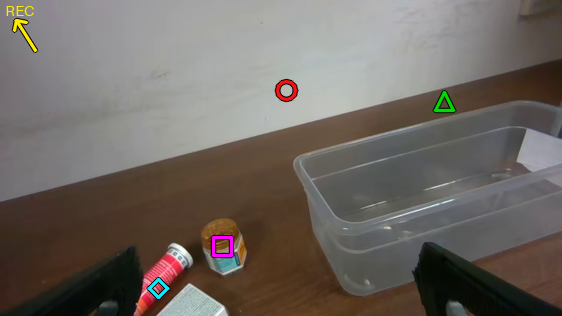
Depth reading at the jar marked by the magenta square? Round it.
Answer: 29 centimetres.
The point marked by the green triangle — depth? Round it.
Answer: 66 centimetres.
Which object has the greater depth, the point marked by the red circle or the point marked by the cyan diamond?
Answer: The point marked by the red circle.
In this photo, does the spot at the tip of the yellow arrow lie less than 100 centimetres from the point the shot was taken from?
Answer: Yes.
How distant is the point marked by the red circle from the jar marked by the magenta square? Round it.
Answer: 42 centimetres.
